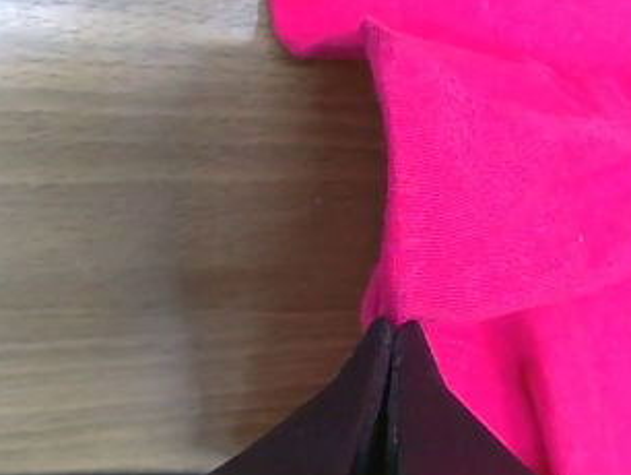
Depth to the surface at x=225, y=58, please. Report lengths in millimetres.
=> 214 mm.
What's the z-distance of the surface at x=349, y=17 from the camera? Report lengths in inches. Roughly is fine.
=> 9 in.
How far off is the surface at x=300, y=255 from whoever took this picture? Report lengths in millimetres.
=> 230 mm.
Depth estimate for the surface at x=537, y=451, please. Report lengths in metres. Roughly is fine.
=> 0.26 m.
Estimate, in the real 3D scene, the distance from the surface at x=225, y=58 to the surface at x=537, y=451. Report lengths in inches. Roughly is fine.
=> 6 in.
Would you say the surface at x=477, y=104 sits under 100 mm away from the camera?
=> No.
